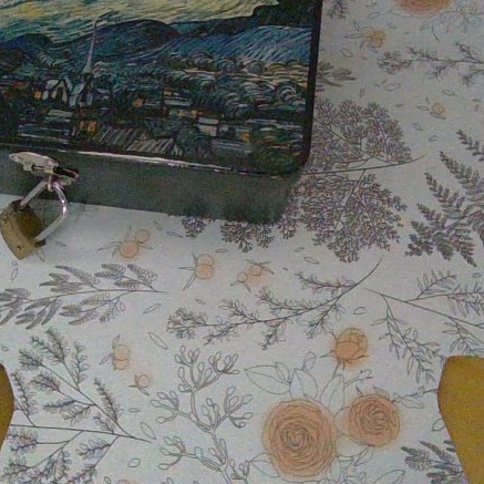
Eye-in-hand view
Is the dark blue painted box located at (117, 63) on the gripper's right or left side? left
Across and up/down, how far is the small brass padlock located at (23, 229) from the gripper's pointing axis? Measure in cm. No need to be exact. 11 cm to the left; 4 cm down
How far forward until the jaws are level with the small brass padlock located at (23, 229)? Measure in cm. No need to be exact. around 15 cm
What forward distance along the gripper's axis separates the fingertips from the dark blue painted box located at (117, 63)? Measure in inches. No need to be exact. around 6 in
